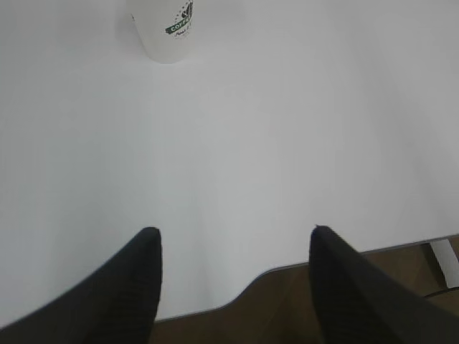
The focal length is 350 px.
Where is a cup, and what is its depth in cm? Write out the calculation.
Position in the image: (163, 28)
Edges: (137, 31), (191, 31)
Span in the image = 191 − 137 = 54 px
Physical span ≈ 6.0 cm
Depth = focal length × physical span ÷ span in the image = 350 × 6.0 ÷ 54 = 38.9 cm
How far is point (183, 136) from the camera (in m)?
0.388
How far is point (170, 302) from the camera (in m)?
0.309
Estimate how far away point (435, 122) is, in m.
0.407
